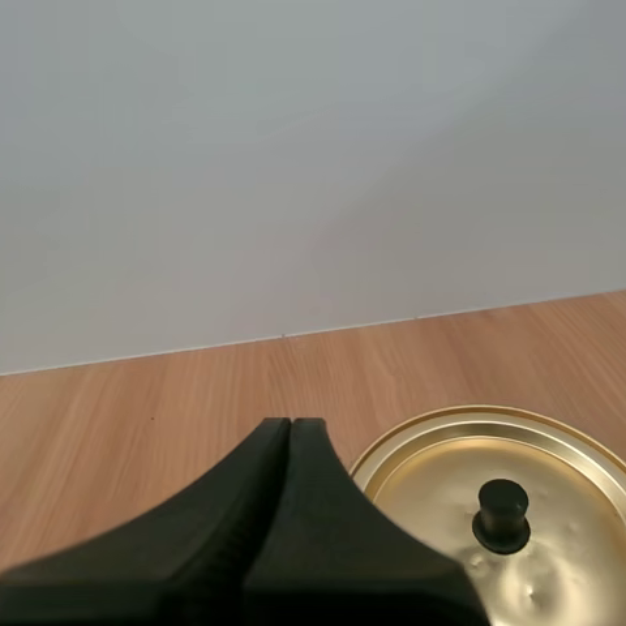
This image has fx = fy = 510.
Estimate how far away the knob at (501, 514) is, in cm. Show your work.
True size ≈ 3.4 cm
Opposite edges: (501, 479), (501, 553)
Size in pixels = 553 - 479 = 74 px
Depth = focal length × true size / size in pixels = 510 × 3.4 / 74 = 23.4 cm
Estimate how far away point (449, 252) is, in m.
0.49
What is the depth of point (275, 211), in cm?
44.4
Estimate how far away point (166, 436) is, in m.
0.42
